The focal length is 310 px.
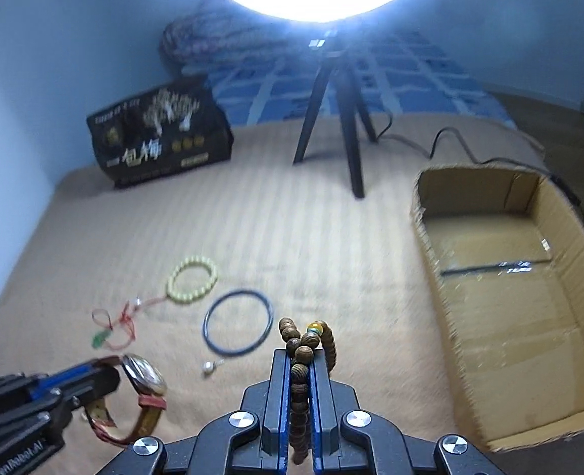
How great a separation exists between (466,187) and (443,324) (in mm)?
164

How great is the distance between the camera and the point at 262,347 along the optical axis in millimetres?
259

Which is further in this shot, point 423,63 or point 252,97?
point 423,63

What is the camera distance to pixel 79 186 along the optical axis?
0.566 meters

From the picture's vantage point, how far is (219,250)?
35.1 centimetres

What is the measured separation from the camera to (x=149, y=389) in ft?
0.453

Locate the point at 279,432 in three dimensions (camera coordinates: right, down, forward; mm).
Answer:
(-4, 50, 69)

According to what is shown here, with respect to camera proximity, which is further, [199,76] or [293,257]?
[199,76]

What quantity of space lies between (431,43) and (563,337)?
117.4 centimetres

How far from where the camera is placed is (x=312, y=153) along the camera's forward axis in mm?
456

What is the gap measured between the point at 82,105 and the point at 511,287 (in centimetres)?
95.3

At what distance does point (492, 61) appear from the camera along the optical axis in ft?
3.897

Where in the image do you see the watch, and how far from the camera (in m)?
(143, 371), 0.142 m

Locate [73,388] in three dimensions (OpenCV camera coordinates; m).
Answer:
(-0.124, 0.079, 0.127)

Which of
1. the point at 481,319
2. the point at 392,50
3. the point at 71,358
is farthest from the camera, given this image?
the point at 392,50

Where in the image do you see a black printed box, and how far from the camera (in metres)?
[159,133], 0.448 metres

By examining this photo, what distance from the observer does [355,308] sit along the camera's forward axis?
26.8 centimetres

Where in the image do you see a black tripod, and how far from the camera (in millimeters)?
(341,109), 340 millimeters

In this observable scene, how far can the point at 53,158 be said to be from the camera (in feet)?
1.853
